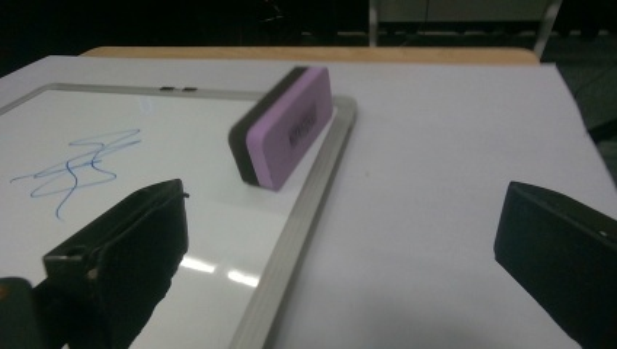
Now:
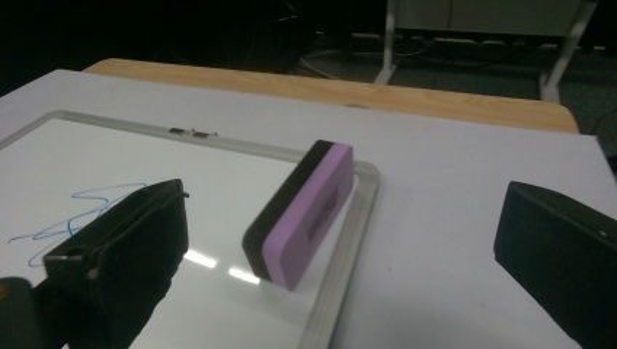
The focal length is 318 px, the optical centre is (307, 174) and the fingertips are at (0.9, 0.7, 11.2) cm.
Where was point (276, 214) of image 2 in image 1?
[258, 114]
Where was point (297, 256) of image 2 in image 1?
[279, 153]
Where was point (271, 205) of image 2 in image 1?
[254, 110]
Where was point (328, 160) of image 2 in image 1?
[305, 77]
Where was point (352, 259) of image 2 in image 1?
[332, 163]
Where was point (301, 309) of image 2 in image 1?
[286, 203]
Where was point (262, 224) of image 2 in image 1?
[246, 123]
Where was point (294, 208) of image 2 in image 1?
[274, 109]
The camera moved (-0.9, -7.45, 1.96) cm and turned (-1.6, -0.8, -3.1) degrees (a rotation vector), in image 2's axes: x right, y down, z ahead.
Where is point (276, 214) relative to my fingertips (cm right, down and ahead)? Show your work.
Match in image 1: (258, 114)
Lens distortion: small
Corrected for the turn = (258, 114) rotated by (1.6, 0.8, 3.1) degrees = (266, 102)
Parallax in y = 102 − 214 = -112 px
Pixels from centre = 102 − 174 = -72 px
Depth = (focal length × move down − pixels from centre × move ahead) / parallax = (318 × (-7.45) − (-72) × 1.96) / (-112) = (-2369.1 − (-141.12)) / (-112) = -2227.98 / (-112) = 19.9 cm
Right of the camera = (x − centre x) × depth / focal length = (276 − 307) × 19.9 / 318 = -1.9 cm
Down from the camera = (y − centre y) × depth / focal length = (214 − 174) × 19.9 / 318 = 2.5 cm
From the fingertips = (right, down, depth) − fingertips = (-1.9, 2.5, 19.9) − (0.9, 0.7, 11.2) = (-2.8, 1.8, 8.7) cm
Between the fingers? no
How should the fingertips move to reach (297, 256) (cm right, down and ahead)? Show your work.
Match in image 1: (279, 153)
Lens distortion: small
Corrected for the turn = (279, 153) rotated by (1.6, 0.8, 3.1) degrees = (285, 143)
Parallax in y = 143 − 256 = -113 px
Pixels from centre = 143 − 174 = -31 px
Depth = (focal length × move down − pixels from centre × move ahead) / parallax = (318 × (-7.45) − (-31) × 1.96) / (-113) = (-2369.1 − (-60.76)) / (-113) = -2308.34 / (-113) = 20.4 cm
Right of the camera = (x − centre x) × depth / focal length = (297 − 307) × 20.4 / 318 = -0.6 cm
Down from the camera = (y − centre y) × depth / focal length = (256 − 174) × 20.4 / 318 = 5.3 cm
From the fingertips = (right, down, depth) − fingertips = (-0.6, 5.3, 20.4) − (0.9, 0.7, 11.2) = (-1.5, 4.6, 9.2) cm
Between the fingers? no
